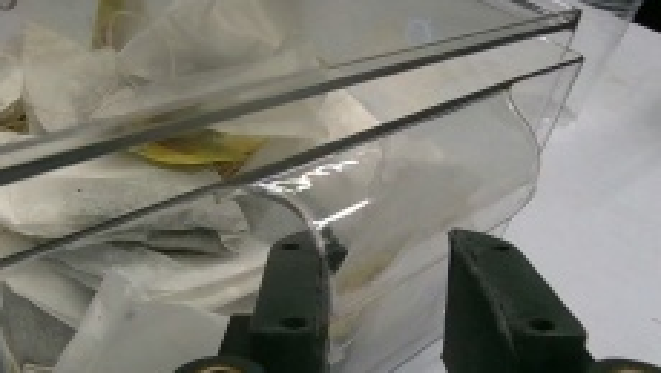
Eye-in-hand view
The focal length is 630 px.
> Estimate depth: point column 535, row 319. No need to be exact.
Approx. 3 inches
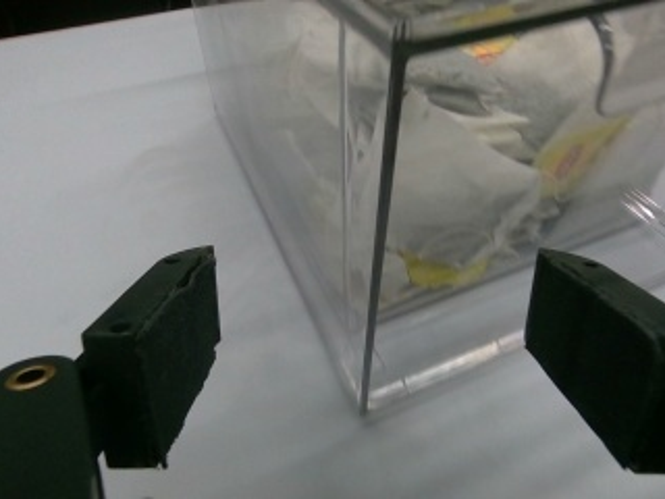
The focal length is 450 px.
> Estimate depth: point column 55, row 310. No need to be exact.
Approx. 6 inches
